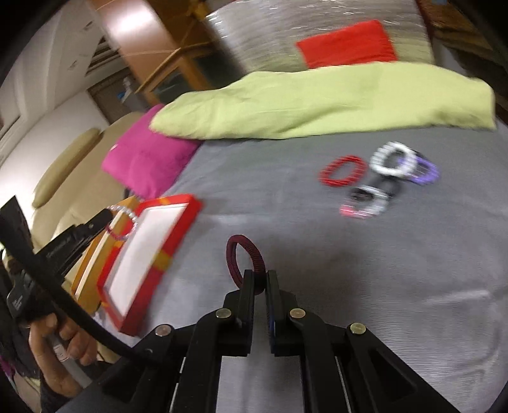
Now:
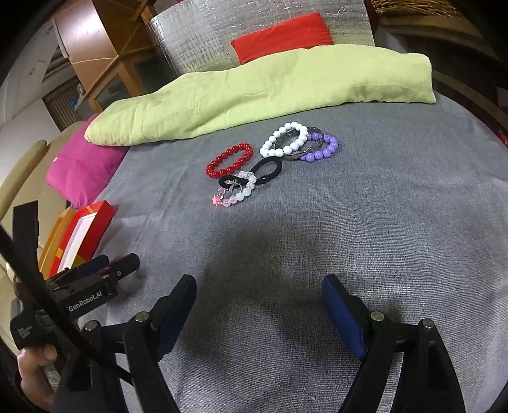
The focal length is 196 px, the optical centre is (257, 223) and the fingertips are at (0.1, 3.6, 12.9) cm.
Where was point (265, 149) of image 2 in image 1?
[378, 165]
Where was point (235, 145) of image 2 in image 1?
[343, 156]
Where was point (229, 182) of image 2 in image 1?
[357, 194]
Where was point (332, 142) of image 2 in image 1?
[432, 167]
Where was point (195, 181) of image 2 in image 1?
[307, 186]
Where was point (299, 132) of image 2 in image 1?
[404, 153]
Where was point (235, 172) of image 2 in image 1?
[355, 185]
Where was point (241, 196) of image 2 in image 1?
[375, 210]
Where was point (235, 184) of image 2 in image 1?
[364, 197]
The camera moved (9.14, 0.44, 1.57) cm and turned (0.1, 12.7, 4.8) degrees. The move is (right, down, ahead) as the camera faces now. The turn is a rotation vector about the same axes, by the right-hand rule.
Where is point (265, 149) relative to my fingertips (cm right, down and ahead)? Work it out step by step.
In image 1: (378, 165)
Lens distortion: too large to triangulate
Depth by eye ≈ 22.4 cm
Right of the camera ≈ 1.0 cm
Down from the camera ≈ -9.0 cm
From the fingertips = (right, down, depth) - fingertips = (1.0, -9.0, 22.4) - (0.1, 3.6, 12.9) = (0.9, -12.6, 9.5) cm
Between the fingers? no
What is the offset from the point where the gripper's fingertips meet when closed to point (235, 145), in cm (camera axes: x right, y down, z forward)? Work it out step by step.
In image 1: (343, 156)
Lens distortion: too large to triangulate
Depth by eye ≈ 25.6 cm
Right of the camera ≈ -3.1 cm
Down from the camera ≈ -10.8 cm
From the fingertips = (right, down, depth) - fingertips = (-3.1, -10.8, 25.6) - (0.1, 3.6, 12.9) = (-3.2, -14.4, 12.7) cm
Between the fingers? no
